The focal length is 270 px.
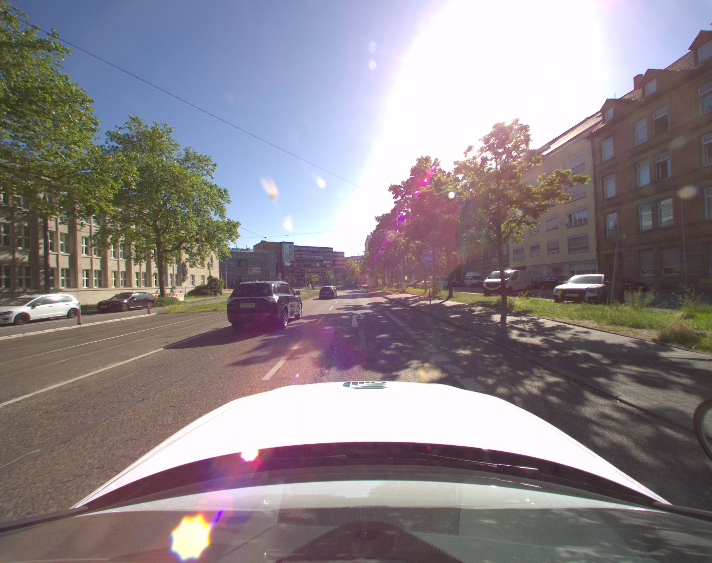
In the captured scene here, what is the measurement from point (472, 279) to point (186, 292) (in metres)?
48.0

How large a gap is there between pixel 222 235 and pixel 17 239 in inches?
628

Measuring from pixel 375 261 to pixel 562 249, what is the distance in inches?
991

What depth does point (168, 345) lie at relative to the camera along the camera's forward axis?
7406 mm

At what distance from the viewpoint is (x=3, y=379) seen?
503 centimetres

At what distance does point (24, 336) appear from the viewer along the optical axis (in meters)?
10.7

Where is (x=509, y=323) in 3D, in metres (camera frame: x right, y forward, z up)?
(4.85, 8.73, -1.42)

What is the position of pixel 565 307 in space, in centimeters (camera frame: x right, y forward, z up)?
(815, 1063, -110)

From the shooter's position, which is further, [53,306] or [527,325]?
[53,306]

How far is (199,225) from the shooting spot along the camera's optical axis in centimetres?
2656

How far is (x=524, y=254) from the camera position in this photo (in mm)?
36411

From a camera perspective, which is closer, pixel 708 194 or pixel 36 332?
pixel 36 332

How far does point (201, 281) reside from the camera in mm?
50175

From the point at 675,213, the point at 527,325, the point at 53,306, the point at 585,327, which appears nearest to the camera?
the point at 585,327

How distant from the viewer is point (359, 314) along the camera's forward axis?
14.0 m

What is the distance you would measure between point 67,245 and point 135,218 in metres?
6.33

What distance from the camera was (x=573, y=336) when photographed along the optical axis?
6698mm

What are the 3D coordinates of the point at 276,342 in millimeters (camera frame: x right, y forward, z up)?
(-2308, 7242, -1675)

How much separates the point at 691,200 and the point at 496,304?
61.6 ft

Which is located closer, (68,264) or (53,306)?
(53,306)

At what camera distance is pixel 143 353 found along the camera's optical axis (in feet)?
21.6

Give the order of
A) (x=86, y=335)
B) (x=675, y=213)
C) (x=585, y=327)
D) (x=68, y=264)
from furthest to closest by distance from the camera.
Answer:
(x=68, y=264), (x=675, y=213), (x=86, y=335), (x=585, y=327)

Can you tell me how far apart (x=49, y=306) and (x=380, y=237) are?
39.5m
